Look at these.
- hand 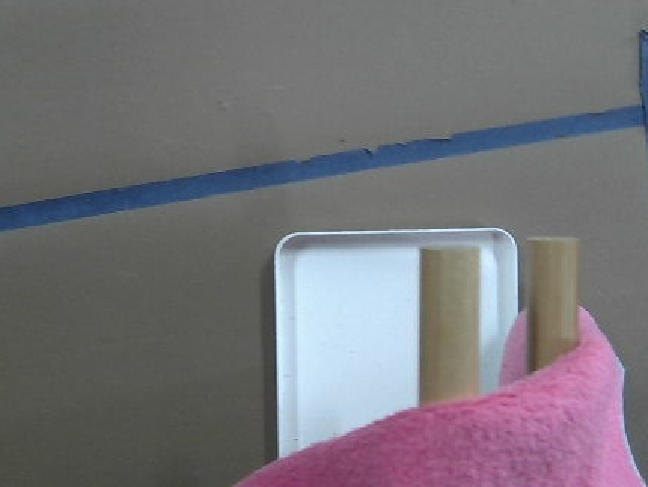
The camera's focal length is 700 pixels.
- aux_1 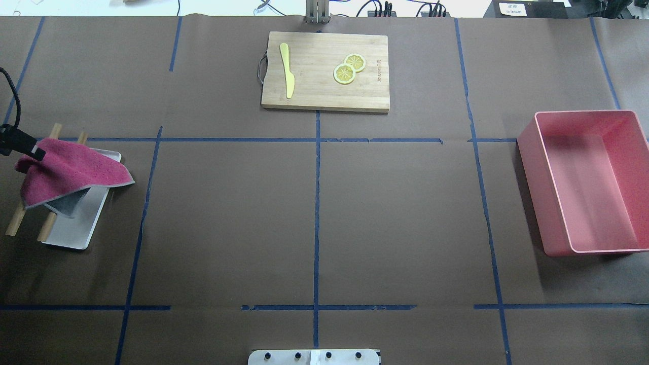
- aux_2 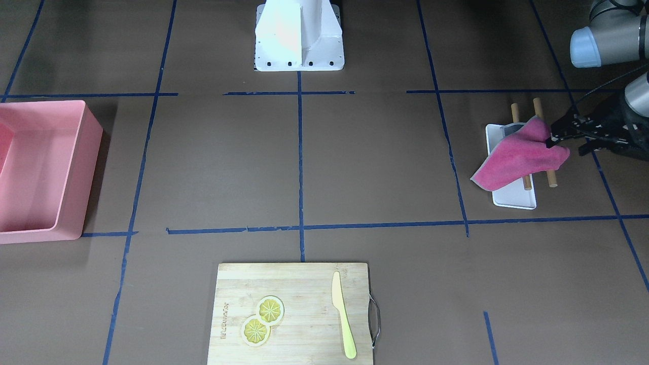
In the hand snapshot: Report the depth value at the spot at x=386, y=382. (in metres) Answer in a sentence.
It's 0.31 m away.
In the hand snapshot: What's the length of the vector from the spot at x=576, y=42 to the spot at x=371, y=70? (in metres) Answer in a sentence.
I get 0.10 m.
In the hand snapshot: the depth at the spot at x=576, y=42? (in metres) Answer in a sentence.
Its depth is about 0.32 m.
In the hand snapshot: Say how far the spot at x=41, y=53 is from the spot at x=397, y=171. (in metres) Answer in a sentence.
That's roughly 0.16 m.
